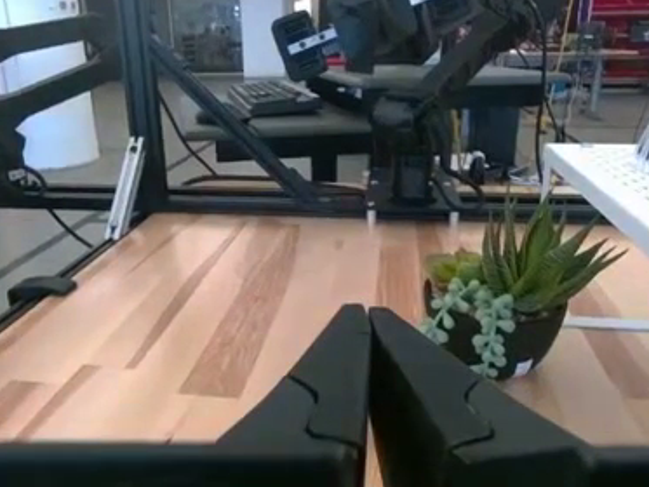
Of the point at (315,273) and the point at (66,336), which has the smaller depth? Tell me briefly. The point at (66,336) is nearer.
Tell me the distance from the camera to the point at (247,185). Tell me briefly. Approximately 87.5 cm.
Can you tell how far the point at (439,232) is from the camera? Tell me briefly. It's about 70.0 cm away.
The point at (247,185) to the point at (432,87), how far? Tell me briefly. approx 32.4 cm
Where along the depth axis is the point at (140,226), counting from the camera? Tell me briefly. It's roughly 73.3 cm from the lens.
